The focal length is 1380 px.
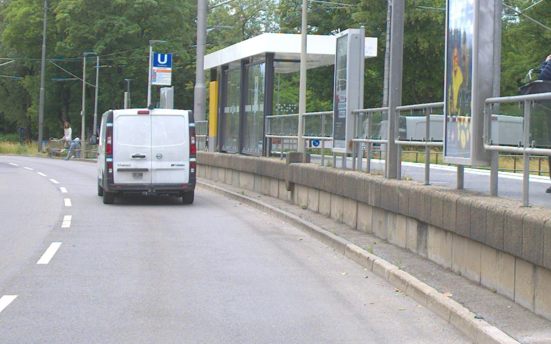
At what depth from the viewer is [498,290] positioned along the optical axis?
1180 centimetres

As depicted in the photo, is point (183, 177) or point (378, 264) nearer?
point (378, 264)

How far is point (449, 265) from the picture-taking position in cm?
1381

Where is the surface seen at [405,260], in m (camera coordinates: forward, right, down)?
(15.09, 1.42, 0.96)

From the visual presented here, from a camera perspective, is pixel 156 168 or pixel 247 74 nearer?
pixel 156 168

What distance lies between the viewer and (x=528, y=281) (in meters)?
10.8

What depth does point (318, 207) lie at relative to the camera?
24070 mm

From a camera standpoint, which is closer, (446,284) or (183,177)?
(446,284)

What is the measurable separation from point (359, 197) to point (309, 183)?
5.05 meters

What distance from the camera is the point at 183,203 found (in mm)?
28578

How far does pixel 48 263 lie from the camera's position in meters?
15.7

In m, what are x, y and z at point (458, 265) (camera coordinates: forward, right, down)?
(13.43, 1.79, 0.91)

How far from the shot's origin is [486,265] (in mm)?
12314

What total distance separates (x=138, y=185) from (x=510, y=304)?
16281mm

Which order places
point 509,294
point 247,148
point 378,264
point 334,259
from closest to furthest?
point 509,294, point 378,264, point 334,259, point 247,148

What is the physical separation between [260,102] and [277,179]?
4.55 metres

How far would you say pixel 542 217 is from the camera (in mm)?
10702

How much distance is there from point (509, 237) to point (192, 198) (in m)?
17.0

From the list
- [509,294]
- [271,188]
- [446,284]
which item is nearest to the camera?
[509,294]

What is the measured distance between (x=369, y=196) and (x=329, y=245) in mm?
902

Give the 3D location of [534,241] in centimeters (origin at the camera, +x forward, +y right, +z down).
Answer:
(1019, 191, 51)

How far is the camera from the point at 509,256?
11.0m

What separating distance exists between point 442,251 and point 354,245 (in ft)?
9.62
